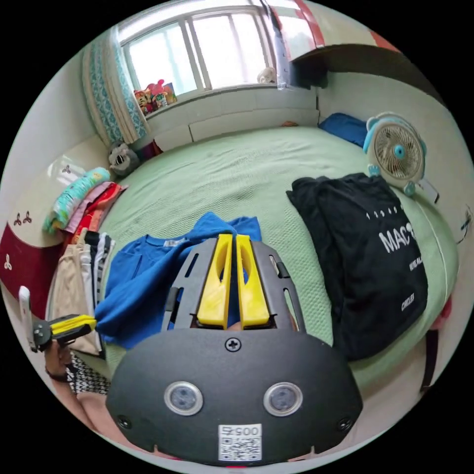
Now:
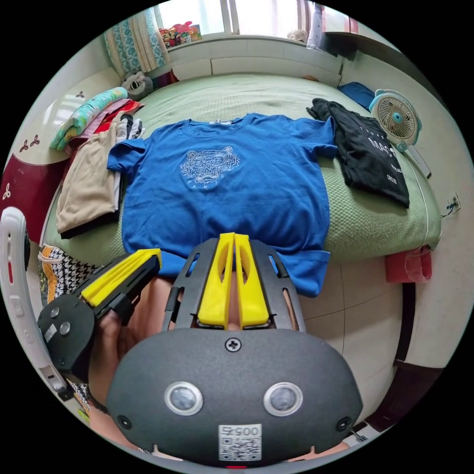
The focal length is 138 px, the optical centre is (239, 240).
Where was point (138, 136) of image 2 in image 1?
[107, 254]
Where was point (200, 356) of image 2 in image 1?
on the gripper
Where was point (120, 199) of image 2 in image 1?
[101, 339]
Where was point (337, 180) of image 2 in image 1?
hidden
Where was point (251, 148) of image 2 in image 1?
hidden
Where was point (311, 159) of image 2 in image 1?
hidden
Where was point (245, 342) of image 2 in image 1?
on the gripper
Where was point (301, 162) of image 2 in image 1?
hidden
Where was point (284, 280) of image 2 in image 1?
on the gripper
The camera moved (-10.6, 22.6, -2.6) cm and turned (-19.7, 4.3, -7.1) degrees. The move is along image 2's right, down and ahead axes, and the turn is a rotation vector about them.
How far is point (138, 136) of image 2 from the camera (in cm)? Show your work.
Same point in image 1: (107, 254)
Lens distortion: too large to triangulate
Estimated depth ≈ 29.5 cm
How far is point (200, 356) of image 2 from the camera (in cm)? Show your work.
Same point in image 1: it moves with the camera, so can't triangulate
Estimated depth ≈ 4.0 cm
